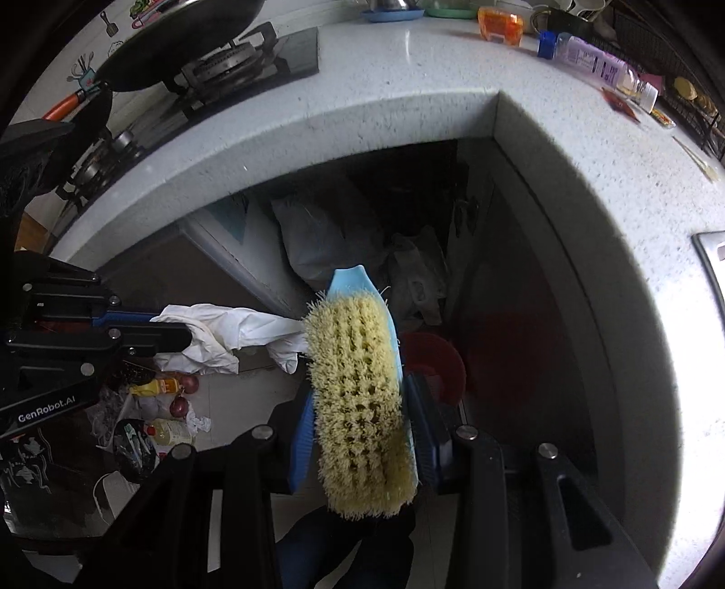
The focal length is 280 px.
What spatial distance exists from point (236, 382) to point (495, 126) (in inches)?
39.90

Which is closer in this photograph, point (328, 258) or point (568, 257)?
point (568, 257)

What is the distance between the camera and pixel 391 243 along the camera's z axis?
58.6cm

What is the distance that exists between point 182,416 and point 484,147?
3.761 ft

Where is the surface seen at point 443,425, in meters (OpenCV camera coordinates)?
(0.024, 0.035, 0.076)

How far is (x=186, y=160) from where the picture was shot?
16.7cm

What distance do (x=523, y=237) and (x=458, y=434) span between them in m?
0.18

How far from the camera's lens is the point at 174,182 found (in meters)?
0.17

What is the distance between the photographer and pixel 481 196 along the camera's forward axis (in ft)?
0.82

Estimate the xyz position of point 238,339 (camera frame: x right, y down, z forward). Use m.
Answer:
(-0.074, 0.018, 0.150)

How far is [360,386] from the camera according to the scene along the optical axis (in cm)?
9.5

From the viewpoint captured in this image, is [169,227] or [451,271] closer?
[169,227]

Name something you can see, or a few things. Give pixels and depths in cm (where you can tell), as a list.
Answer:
- white speckled counter [408,113]: 15.6 cm
- purple bottle [594,63]
- red bin [437,362]: 65.8 cm
- pan [181,41]
- glove [226,330]: 15.1 cm
- scrub brush [357,399]: 9.3 cm

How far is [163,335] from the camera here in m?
0.14

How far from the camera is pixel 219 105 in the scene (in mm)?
197

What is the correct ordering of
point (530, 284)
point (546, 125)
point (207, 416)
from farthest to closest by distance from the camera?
1. point (207, 416)
2. point (530, 284)
3. point (546, 125)

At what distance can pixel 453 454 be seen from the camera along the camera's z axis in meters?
0.07

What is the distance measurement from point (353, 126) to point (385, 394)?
0.17 metres
